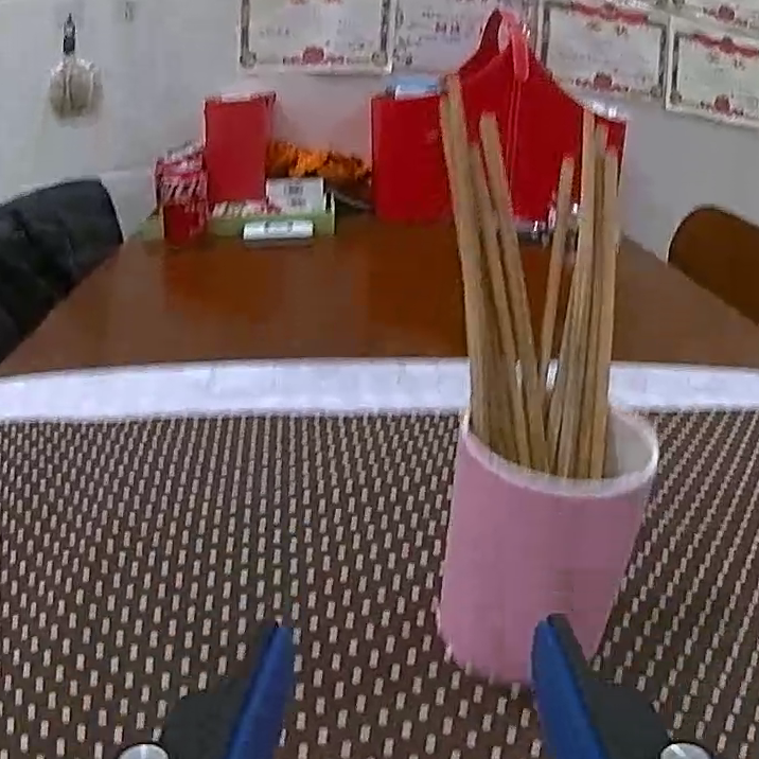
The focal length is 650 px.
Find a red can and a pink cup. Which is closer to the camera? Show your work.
Red can: at (180, 176), depth: about 77.3 cm
Pink cup: at (534, 549), depth: about 23.4 cm
Compare the depths: 23.4 < 77.3
Answer: pink cup
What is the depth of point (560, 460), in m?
0.272
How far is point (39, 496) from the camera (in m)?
0.358
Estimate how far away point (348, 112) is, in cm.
104.2
